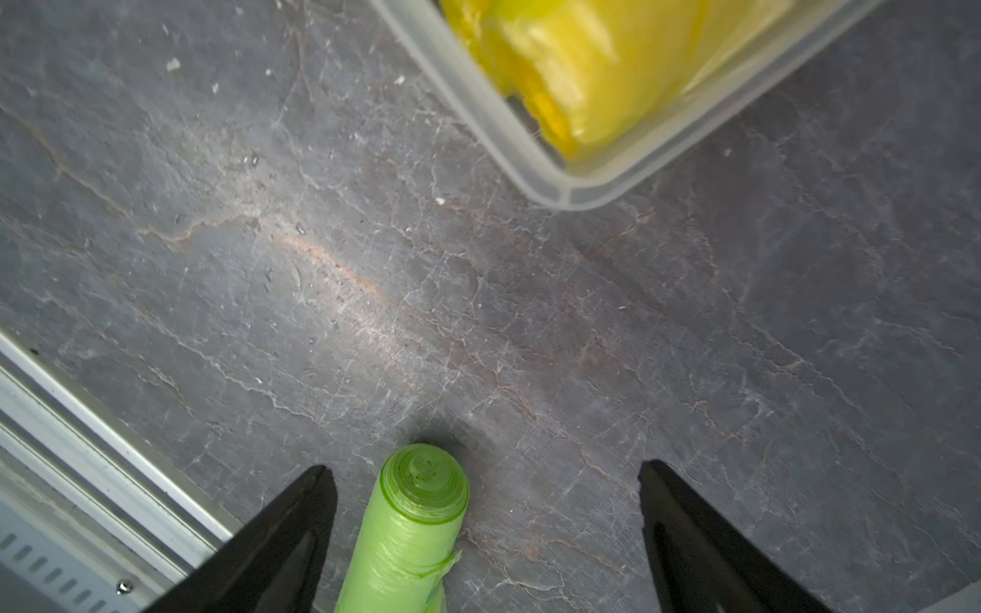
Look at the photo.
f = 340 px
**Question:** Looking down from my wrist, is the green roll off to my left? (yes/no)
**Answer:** yes

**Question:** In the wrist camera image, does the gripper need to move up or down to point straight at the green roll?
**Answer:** It's down.

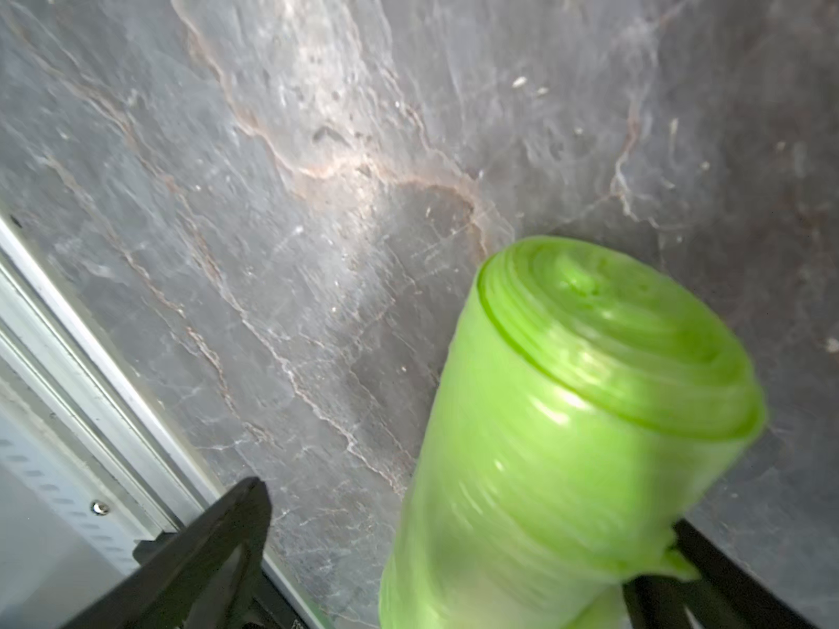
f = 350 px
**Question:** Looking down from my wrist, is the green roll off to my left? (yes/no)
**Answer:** no

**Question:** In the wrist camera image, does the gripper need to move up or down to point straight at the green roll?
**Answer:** It's up.

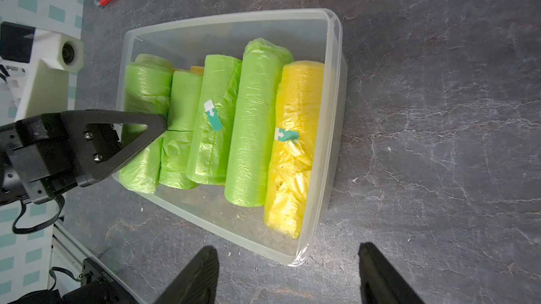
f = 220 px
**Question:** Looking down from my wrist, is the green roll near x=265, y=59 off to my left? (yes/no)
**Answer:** yes

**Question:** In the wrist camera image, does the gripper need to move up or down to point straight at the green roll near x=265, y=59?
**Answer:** It's up.

